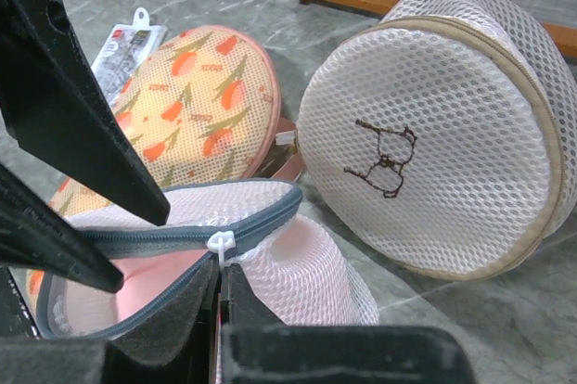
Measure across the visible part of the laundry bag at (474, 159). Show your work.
Actual span ≈ 13.7 cm
Opposite edges: (361, 33), (544, 236)
Span in pixels = √((544 - 361)² + (236 - 33)²) = 273 px
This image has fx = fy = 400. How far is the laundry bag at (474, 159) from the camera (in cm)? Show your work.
Depth = focal length · actual span / span in pixels = 400 · 13.7 / 273 = 20.1 cm
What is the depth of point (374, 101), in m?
0.228
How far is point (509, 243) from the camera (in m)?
0.209
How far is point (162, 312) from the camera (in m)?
0.094
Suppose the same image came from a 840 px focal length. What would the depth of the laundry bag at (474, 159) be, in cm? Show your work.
Depth = focal length · actual span / span in pixels = 840 · 13.7 / 273 = 42.2 cm
